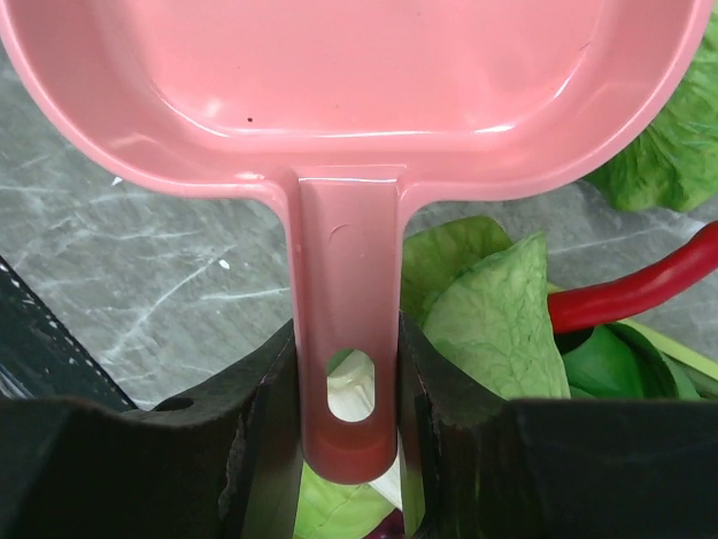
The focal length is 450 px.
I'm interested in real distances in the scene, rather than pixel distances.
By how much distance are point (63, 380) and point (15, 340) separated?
4.5 centimetres

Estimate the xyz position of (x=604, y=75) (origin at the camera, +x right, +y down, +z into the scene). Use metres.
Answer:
(0.057, -0.045, 0.103)

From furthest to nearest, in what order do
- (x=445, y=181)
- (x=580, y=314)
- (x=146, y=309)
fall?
(x=146, y=309) > (x=580, y=314) > (x=445, y=181)

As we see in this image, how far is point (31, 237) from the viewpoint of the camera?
1.046 feet

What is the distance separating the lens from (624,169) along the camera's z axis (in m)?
0.24

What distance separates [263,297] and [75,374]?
16.5 centimetres

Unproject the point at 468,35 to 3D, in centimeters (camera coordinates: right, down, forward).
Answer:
(2.6, -5.7, 10.8)

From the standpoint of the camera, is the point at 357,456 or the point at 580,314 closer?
the point at 357,456

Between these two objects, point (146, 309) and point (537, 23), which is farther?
point (146, 309)

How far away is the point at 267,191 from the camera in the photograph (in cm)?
10.0

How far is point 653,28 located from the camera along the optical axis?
9.1cm

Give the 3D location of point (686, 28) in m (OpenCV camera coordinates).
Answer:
(0.062, -0.046, 0.084)

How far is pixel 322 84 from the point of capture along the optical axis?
0.12 meters

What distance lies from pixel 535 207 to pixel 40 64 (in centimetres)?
28.2

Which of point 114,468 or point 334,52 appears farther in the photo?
point 334,52

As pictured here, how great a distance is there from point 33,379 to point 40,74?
1.136 feet

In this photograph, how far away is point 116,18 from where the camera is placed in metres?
0.11

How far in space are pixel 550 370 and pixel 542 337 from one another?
0.01m

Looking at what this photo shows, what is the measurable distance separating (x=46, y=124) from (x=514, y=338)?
0.31 m

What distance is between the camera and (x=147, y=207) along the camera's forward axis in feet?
1.02

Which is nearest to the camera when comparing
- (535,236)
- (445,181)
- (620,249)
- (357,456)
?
(445,181)

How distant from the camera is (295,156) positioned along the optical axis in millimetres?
114

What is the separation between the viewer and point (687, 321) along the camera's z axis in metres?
0.33
